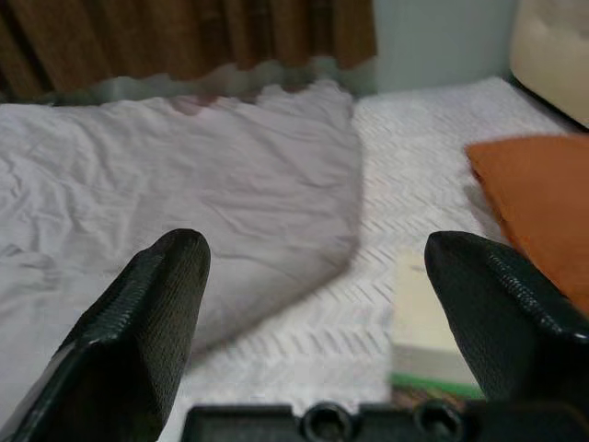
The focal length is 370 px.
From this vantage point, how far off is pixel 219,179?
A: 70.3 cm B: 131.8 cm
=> A
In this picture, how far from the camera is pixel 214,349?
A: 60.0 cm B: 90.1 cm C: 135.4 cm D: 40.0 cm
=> D
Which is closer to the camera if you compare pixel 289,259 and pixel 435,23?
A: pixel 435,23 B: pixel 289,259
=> B
